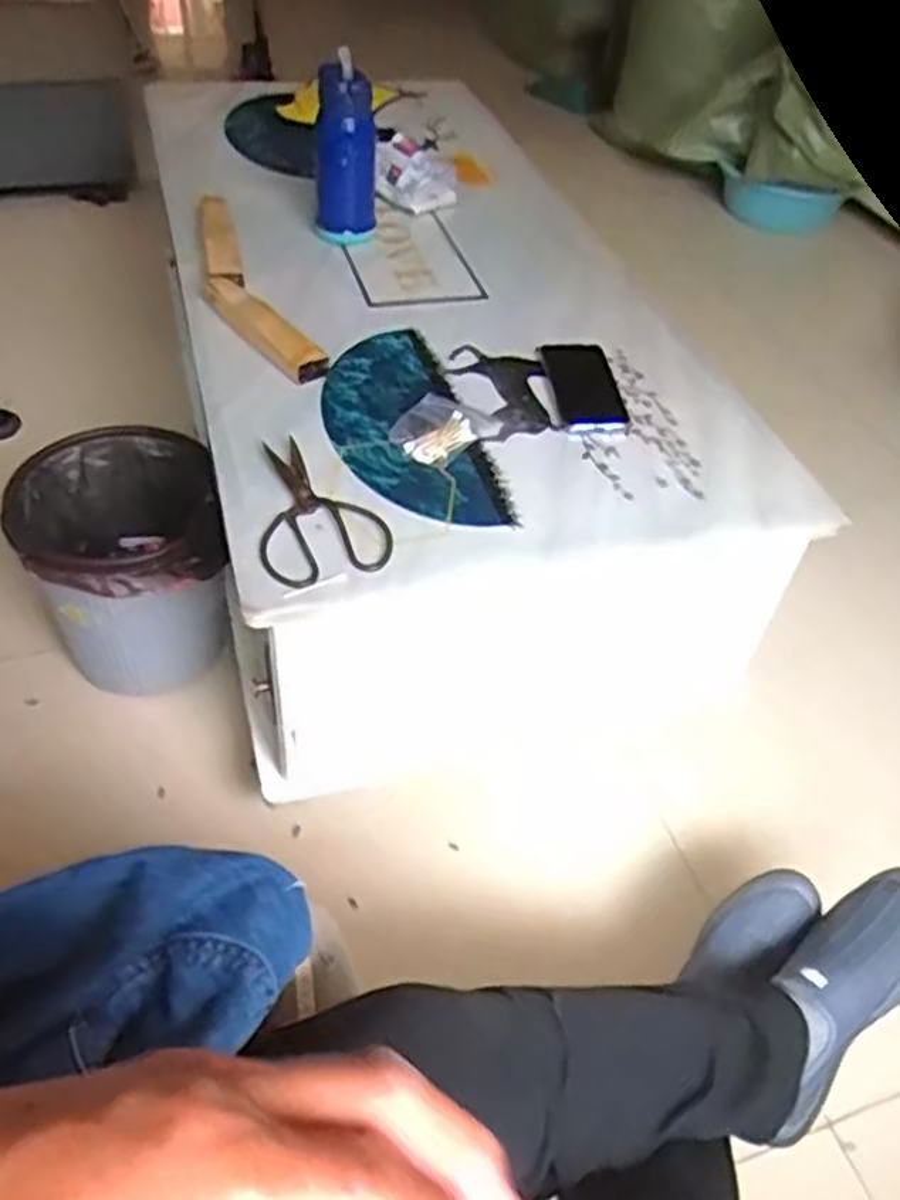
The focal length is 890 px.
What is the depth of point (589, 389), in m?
1.000
